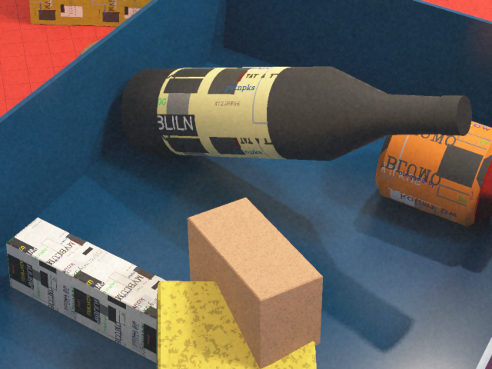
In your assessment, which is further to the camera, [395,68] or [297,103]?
[395,68]

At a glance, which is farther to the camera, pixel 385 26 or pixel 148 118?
pixel 385 26

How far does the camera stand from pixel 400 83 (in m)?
1.070

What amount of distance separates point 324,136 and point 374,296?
0.133 metres

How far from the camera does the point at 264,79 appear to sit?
35.05 inches

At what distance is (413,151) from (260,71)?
142 millimetres

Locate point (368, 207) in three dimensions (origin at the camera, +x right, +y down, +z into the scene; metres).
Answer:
(0.107, 0.020, 0.961)

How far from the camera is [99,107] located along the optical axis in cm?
95.6

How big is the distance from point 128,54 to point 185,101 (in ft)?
0.277

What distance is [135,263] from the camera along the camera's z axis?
0.887 m

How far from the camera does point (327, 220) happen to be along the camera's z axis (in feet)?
3.096

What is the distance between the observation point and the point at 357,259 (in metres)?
0.907

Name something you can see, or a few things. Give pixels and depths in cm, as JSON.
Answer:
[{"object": "bottle", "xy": [275, 112], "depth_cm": 87.3}]

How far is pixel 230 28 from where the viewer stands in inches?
44.64

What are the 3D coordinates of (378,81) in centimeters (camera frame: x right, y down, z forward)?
(13.0, -10.0, 108.2)

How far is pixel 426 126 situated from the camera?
831mm

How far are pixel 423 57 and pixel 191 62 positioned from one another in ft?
0.747

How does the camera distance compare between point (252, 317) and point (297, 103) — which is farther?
point (297, 103)
